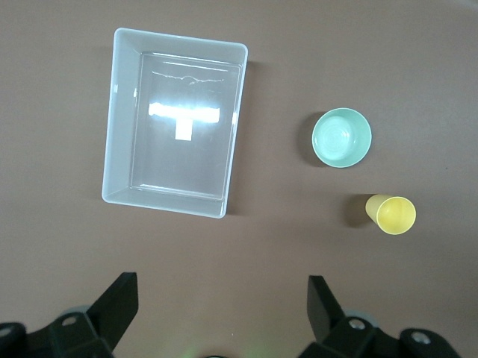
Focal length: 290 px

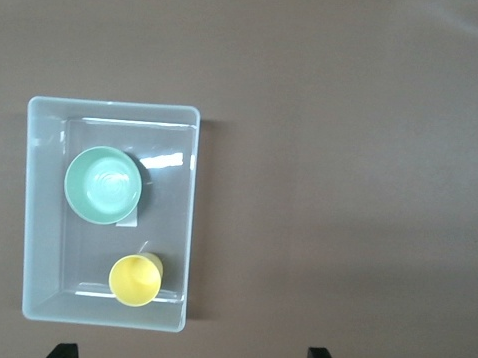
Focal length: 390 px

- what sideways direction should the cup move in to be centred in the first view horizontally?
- Left
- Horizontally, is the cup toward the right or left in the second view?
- Left
